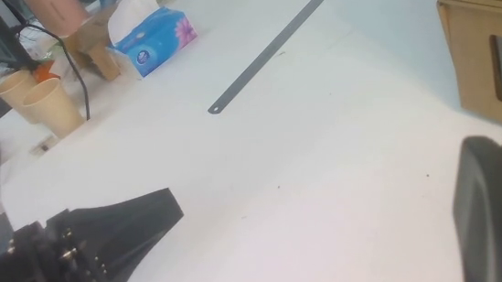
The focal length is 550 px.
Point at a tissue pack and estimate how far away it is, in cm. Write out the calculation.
Location: (165, 31)
Opposite edges: (129, 60), (185, 17)
Span in pixels = sqrt((185 - 129)^2 + (60 - 17)^2) = 71 px
True span ≈ 12.9 cm
Distance = focal length * true span / span in pixels = 550 * 12.9 / 71 = 99.9 cm
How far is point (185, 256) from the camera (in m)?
0.608
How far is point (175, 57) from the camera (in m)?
1.024
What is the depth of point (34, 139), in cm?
98.8
